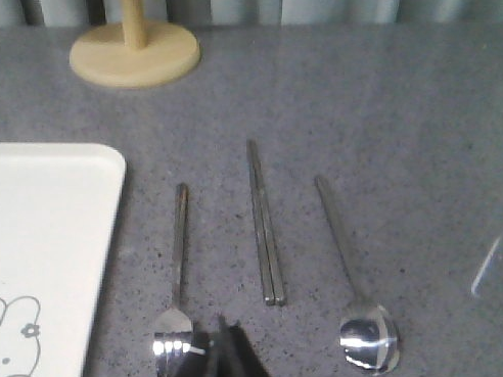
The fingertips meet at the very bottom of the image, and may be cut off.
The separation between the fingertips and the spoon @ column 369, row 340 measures 9 inches.
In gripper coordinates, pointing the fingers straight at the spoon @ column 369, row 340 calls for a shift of 4 inches right and 4 inches down.
